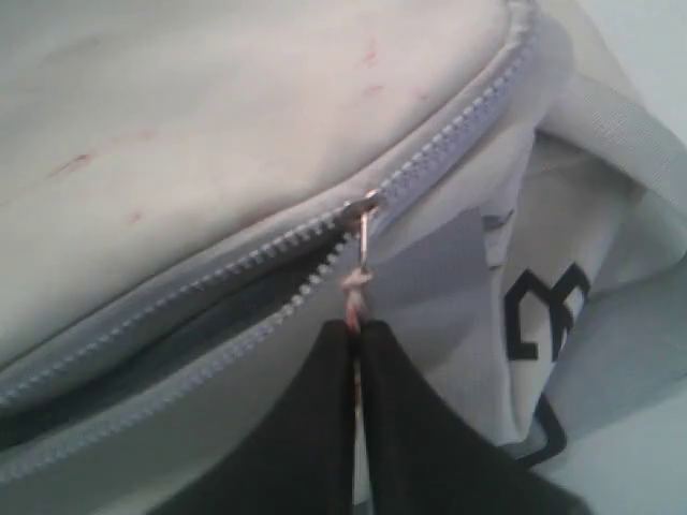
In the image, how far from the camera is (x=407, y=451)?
69 mm

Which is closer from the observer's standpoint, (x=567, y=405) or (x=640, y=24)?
(x=567, y=405)

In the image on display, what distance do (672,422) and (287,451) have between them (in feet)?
0.594

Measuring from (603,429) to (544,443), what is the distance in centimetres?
2.4

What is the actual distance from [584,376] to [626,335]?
23 mm

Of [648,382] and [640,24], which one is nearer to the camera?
[648,382]

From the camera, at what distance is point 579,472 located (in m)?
0.188

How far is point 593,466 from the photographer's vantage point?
0.618 feet

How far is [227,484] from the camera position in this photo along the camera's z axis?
0.206 ft

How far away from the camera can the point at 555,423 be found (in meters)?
0.189

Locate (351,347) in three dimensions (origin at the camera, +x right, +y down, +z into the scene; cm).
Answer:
(0.2, 2.3, 10.5)

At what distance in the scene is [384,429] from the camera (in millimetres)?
77

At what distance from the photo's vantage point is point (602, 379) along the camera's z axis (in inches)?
7.61

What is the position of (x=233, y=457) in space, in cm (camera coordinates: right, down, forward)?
(-1.4, 3.0, 7.0)

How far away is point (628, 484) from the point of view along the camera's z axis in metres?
0.186
